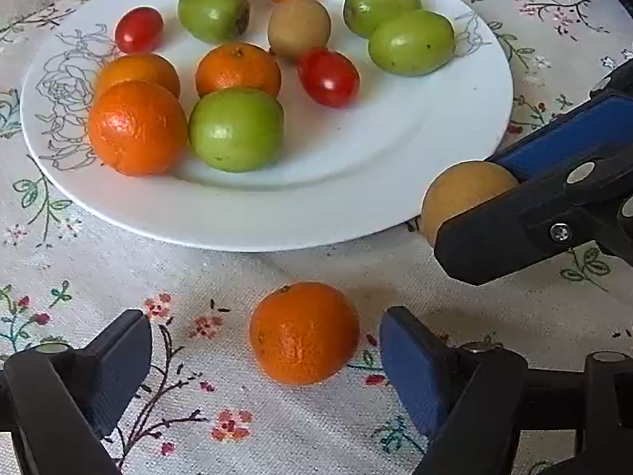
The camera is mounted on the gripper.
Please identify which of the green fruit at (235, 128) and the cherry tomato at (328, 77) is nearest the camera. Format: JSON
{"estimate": "green fruit"}
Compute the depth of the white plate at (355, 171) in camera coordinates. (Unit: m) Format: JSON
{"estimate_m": 0.205}
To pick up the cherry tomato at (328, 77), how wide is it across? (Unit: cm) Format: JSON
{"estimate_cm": 2.4}
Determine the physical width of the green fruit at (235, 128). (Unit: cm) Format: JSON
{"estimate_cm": 3.1}
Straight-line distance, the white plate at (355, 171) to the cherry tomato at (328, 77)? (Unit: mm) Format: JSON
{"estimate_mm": 40}
